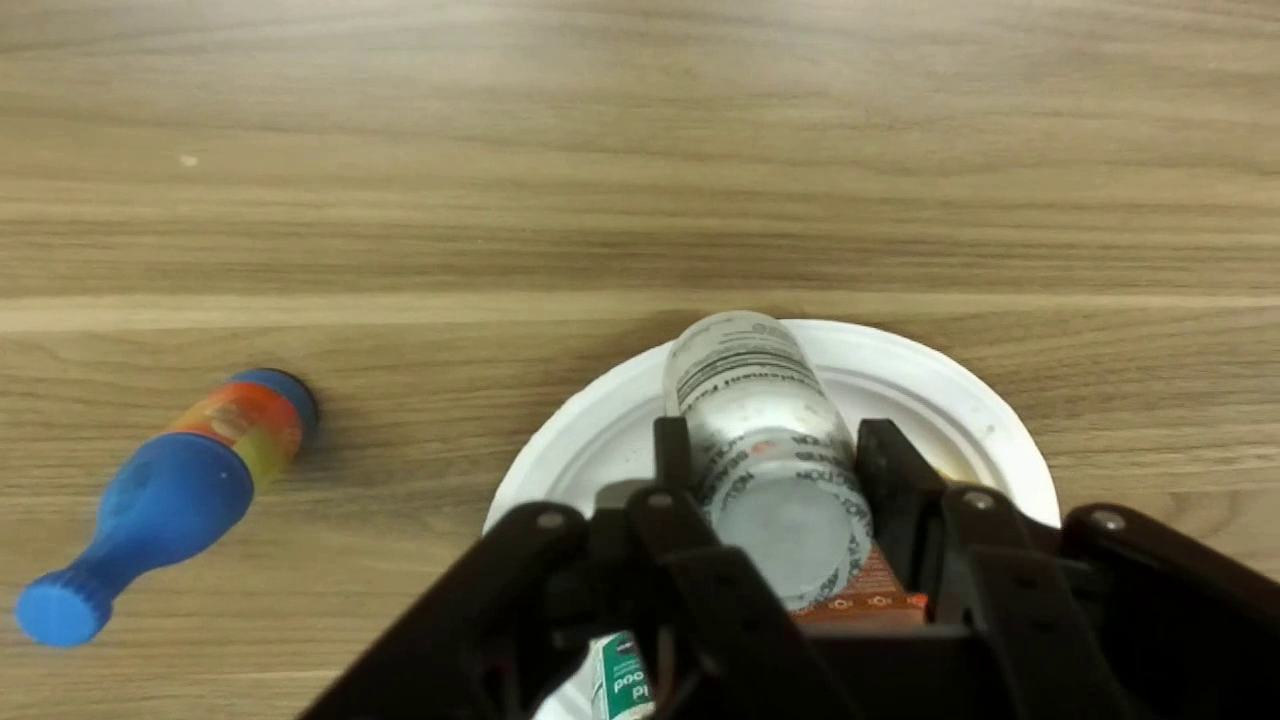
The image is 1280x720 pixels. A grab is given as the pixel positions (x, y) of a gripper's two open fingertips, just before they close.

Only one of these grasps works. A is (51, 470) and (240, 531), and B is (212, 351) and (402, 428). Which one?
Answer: A

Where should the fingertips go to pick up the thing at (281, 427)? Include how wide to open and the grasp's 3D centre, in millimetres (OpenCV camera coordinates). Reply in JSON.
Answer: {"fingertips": [[78, 505], [197, 563]], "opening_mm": 31, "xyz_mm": [-129, 44, 187]}

